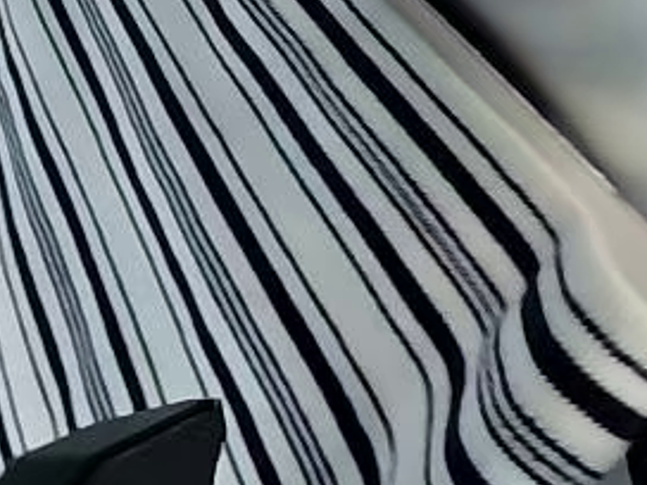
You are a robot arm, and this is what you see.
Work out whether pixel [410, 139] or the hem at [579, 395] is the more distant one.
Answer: Pixel [410, 139].
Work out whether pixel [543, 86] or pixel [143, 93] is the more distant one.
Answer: Pixel [143, 93].
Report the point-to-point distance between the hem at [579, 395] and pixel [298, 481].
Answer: 60 mm.
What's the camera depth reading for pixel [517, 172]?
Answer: 108 mm.
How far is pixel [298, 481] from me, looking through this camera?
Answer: 126 mm.
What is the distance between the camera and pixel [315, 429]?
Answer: 127 mm.
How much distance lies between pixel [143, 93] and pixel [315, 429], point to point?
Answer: 115 mm.
